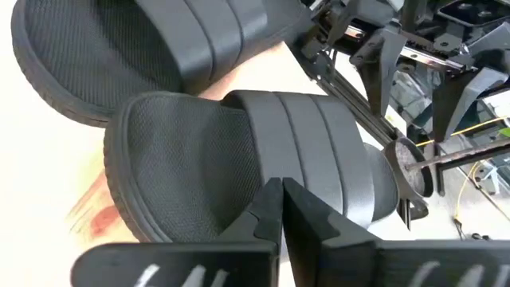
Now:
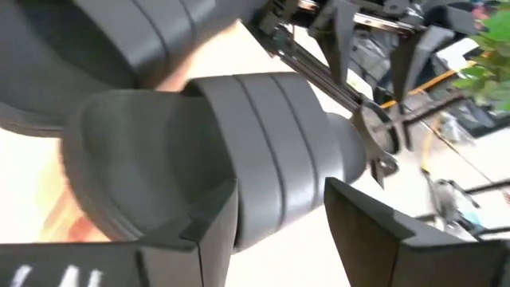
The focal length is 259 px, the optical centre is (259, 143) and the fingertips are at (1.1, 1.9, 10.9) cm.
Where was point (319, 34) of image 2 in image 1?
[362, 63]
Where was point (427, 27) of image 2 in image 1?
[478, 68]
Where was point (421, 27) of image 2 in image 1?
[472, 68]
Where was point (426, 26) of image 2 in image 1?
[477, 67]
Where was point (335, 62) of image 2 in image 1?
[376, 93]
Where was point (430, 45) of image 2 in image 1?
[480, 87]
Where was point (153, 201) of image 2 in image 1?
[178, 202]
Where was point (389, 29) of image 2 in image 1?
[435, 66]
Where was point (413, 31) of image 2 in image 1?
[462, 71]
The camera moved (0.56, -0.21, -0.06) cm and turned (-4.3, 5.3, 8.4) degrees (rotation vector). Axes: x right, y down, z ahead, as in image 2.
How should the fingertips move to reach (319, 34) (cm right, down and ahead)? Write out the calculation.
In image 1: (362, 63)
Lens distortion: small
Corrected for the turn = (362, 63) rotated by (4.3, -5.3, -8.4) degrees = (324, 31)
Disparity in x = 324 - 319 = 5 px, too small to triangulate
Estimated depth: about 27.3 cm
Right of the camera = (x - centre x) * depth / focal length = (319 - 259) * 27.3 / 259 = 6.3 cm
Down from the camera = (y - centre y) * depth / focal length = (34 - 143) * 27.3 / 259 = -11.5 cm
Offset = (right, down, depth) - fingertips = (6.3, -11.5, 27.3) - (1.1, 1.9, 10.9) = (5.2, -13.4, 16.4) cm
Between the fingers? no
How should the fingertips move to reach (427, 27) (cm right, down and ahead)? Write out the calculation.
In image 1: (478, 68)
Lens distortion: small
Corrected for the turn = (478, 68) rotated by (4.3, -5.3, -8.4) degrees = (431, 24)
Disparity in x = 431 - 427 = 4 px, too small to triangulate
Estimated depth: about 26.3 cm
Right of the camera: about 17.2 cm
Down from the camera: about -12.0 cm
Offset = (right, down, depth) - fingertips = (17.2, -12.0, 26.3) - (1.1, 1.9, 10.9) = (16.1, -13.9, 15.4) cm
Between the fingers? no
